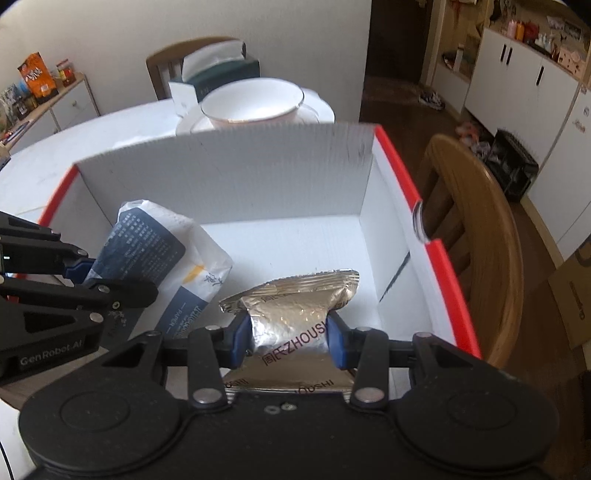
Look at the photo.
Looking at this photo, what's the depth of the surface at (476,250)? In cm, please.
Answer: about 28.3 cm
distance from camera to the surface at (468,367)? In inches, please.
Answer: about 2.6 in
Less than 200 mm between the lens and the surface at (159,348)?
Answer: yep
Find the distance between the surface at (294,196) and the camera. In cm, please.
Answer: about 25.3 cm
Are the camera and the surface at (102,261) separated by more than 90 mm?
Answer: yep
